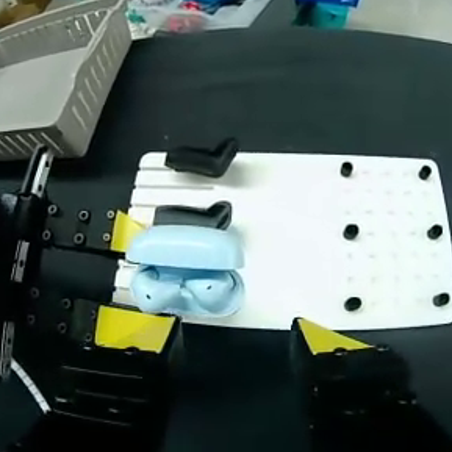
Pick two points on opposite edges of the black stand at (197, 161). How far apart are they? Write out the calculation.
Real size ≈ 6.2 cm
Edge pixels: (167, 167), (235, 155)
Size in the image = √((235 - 167)² + (167 - 155)²) = 69 px
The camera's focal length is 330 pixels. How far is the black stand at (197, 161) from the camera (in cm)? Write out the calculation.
Distance from the camera = focal length · real size / size in the image = 330 · 6.2 / 69 = 29.7 cm
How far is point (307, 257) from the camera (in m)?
0.264
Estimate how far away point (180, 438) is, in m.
0.214
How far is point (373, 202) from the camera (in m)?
0.278
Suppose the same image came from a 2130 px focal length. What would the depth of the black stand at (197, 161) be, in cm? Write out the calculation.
Distance from the camera = focal length · real size / size in the image = 2130 · 6.2 / 69 = 191.4 cm
